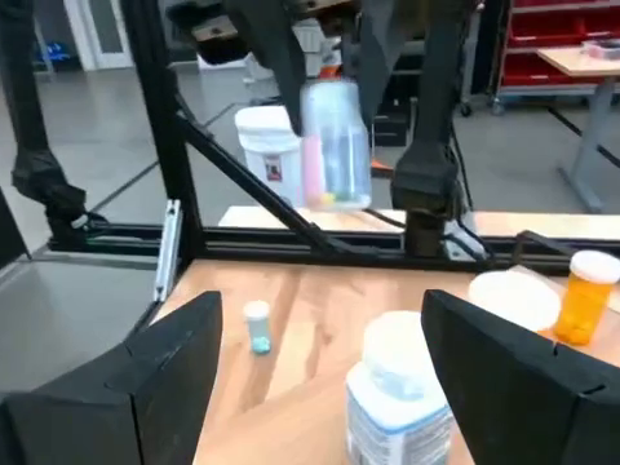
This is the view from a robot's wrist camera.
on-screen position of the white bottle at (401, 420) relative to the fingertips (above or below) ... Below
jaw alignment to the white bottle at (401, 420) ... Right by 4.1 centimeters, down by 8.1 centimeters
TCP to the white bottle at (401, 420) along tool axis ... 4.2 centimeters
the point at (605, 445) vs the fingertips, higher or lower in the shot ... Lower
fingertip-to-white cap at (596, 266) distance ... 23.4 centimeters
